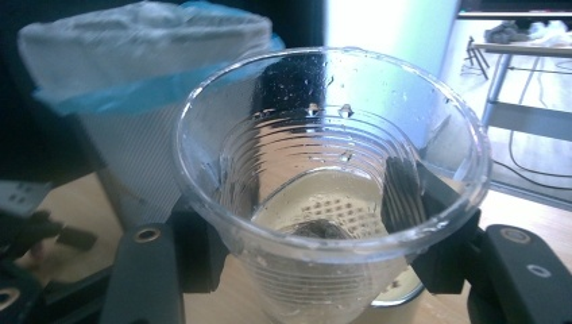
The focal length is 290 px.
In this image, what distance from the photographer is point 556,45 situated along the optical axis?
1.106 metres

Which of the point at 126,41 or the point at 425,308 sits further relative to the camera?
the point at 425,308

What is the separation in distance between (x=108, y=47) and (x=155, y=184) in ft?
0.443

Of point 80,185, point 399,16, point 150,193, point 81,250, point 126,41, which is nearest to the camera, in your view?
point 126,41

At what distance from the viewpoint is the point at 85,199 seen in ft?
1.682

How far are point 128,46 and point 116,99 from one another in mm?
42

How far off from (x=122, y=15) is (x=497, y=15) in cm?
171.3

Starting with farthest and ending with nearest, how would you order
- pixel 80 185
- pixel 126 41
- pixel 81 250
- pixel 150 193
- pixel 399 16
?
pixel 399 16, pixel 80 185, pixel 81 250, pixel 150 193, pixel 126 41

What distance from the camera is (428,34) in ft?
5.010

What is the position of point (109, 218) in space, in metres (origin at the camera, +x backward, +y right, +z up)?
(-0.463, -0.279, -0.090)

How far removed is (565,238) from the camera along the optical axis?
39.7cm

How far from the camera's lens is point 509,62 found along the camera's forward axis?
1.447 metres

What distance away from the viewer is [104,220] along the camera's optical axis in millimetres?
459

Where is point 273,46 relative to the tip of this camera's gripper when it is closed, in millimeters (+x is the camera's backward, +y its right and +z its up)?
(-213, -22, 135)

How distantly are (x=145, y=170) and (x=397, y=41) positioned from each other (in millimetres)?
1680

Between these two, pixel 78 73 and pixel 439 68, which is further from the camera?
pixel 439 68

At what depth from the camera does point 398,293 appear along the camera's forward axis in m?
0.313

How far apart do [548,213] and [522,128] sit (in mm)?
1383

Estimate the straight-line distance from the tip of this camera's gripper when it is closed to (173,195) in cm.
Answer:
23.1

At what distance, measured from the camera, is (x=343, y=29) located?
1.760 meters

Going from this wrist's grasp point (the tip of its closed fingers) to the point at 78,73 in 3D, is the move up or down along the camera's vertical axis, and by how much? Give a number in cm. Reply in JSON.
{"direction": "up", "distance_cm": 7.7}

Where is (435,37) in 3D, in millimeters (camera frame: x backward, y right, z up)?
(-1517, 779, 648)

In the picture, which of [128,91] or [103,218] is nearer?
[128,91]

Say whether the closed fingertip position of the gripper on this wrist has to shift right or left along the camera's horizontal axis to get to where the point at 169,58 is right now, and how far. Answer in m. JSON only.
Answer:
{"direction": "left", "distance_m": 0.099}

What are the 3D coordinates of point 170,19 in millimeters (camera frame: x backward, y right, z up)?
(-400, -157, 195)

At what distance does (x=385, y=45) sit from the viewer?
5.478ft

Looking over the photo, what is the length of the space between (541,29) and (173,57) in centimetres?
161.2
